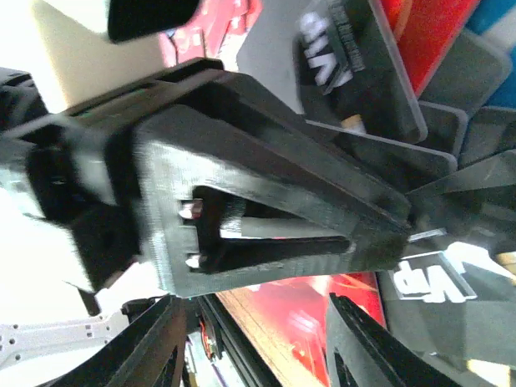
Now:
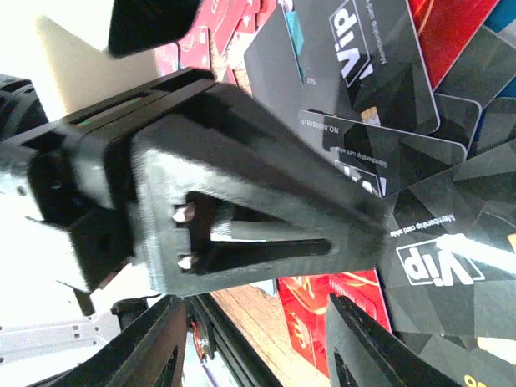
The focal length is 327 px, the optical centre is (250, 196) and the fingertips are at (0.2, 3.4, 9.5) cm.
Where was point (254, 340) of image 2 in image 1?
[257, 343]
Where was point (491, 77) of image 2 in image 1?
[474, 85]
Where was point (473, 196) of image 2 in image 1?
[464, 209]
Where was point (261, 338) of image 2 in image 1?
[264, 341]
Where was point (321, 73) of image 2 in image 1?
[297, 80]
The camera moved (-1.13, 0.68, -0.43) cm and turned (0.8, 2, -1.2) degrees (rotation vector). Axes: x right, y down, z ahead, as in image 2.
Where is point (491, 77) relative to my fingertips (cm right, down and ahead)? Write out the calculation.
Same point in image 1: (474, 85)
Lens distortion: small
Without the rotation = (474, 85) rotated by (-0.8, -2, 1.2) degrees = (459, 97)
Shift in x = 459 - 491 = -32 px
Pixels from centre = 459 - 250 = 209 px
Depth = (focal length * move right - pixels from centre * move ahead) / shift = (327 * (-1.13) - 209 * (-0.43)) / (-32) = (-369.51 - (-89.87)) / (-32) = -279.64 / (-32) = 8.7 cm
Right of the camera = (x - centre x) * depth / focal length = (491 - 250) * 8.7 / 327 = 6.4 cm
Down from the camera = (y - centre y) * depth / focal length = (77 - 196) * 8.7 / 327 = -3.2 cm
From the fingertips = (right, down, depth) - fingertips = (6.4, -3.2, 8.7) - (0.2, 3.4, 9.5) = (6.2, -6.6, -0.8) cm
Would closing now pinch that exact spot? no
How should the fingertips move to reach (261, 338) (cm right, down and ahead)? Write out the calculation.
Same point in image 1: (264, 341)
Lens distortion: small, but there's too little parallax to triangulate reliably
Depth ≈ 31.1 cm
Right of the camera = (x - centre x) * depth / focal length = (261 - 250) * 31.1 / 327 = 1.0 cm
Down from the camera = (y - centre y) * depth / focal length = (338 - 196) * 31.1 / 327 = 13.5 cm
From the fingertips = (right, down, depth) - fingertips = (1.0, 13.5, 31.1) - (0.2, 3.4, 9.5) = (0.8, 10.1, 21.6) cm
Would closing now pinch that exact spot? no
